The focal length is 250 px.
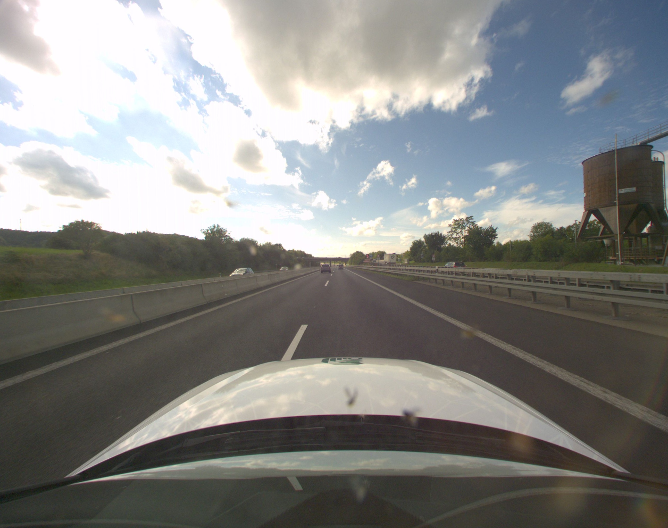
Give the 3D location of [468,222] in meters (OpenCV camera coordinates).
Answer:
(28.43, -8.78, 54.88)

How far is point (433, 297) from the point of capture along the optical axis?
11107 mm

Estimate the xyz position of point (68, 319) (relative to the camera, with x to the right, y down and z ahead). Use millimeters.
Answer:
(-5589, 1157, 5175)

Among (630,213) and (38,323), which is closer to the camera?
(38,323)

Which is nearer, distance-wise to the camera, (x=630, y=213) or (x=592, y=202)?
(x=630, y=213)

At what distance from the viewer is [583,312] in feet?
24.2

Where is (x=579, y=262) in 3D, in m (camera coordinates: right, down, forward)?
(27.02, -0.06, 28.02)

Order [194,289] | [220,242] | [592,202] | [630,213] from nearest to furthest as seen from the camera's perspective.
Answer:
[194,289]
[630,213]
[592,202]
[220,242]

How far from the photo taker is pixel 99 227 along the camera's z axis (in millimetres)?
29795

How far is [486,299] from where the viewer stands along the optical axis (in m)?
10.2

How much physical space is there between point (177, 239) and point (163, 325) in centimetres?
4746

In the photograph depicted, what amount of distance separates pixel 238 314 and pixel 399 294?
7584mm

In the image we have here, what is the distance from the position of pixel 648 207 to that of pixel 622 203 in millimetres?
2794

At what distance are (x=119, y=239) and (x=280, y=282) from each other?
28.2m

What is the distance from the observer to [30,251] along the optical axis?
80.6 ft

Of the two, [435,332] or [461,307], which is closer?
[435,332]

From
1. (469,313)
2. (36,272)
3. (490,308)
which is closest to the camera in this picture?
(469,313)

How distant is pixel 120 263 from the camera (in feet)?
106

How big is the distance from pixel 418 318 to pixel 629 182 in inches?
1750

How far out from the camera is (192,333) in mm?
5747

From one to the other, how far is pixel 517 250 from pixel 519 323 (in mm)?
37876

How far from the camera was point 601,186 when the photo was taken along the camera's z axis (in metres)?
33.9

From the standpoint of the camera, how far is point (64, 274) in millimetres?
23246
